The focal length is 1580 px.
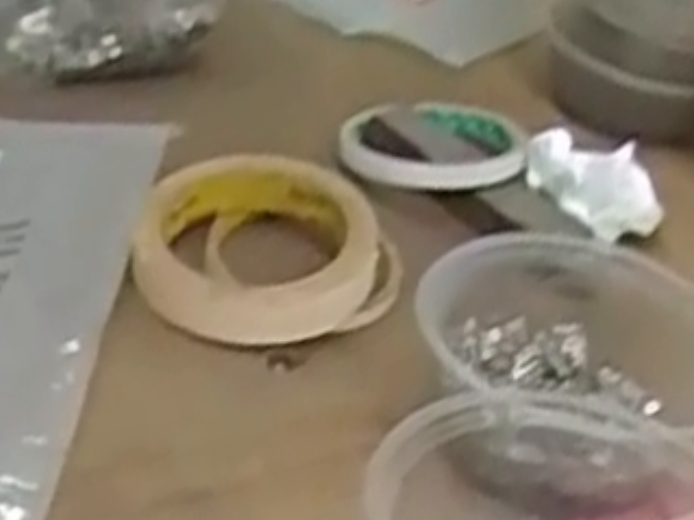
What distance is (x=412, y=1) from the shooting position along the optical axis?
34.50 inches

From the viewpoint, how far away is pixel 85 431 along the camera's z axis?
0.548 meters

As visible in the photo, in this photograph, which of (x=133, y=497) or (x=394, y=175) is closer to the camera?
(x=133, y=497)

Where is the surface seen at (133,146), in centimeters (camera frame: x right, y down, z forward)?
(-9.0, -4.7, 65.9)

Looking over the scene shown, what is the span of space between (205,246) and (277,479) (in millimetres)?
136

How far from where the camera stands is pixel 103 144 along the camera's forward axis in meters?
0.671

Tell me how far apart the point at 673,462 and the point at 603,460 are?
0.024 meters

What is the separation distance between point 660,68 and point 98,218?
30.2 cm

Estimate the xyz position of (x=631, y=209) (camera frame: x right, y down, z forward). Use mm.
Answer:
(124, -22, 705)

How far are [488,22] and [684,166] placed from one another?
0.565ft

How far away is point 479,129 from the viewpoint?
30.03 inches

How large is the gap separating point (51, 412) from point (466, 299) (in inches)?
6.25

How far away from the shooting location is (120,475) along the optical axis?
54.1cm

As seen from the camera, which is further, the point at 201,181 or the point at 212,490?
the point at 201,181

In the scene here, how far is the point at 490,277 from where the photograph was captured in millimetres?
594

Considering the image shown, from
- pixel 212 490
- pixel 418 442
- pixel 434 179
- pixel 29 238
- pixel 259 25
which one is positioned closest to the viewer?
pixel 418 442

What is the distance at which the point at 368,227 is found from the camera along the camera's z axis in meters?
0.633

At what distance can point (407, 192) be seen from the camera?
684 mm

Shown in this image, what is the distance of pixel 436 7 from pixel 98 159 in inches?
11.32

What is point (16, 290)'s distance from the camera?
0.599 metres

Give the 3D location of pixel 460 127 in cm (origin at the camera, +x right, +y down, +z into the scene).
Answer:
(5.4, -6.4, 76.4)

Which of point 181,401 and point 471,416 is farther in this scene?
point 181,401

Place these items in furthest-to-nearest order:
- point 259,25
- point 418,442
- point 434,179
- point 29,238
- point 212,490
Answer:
point 259,25 → point 434,179 → point 29,238 → point 212,490 → point 418,442
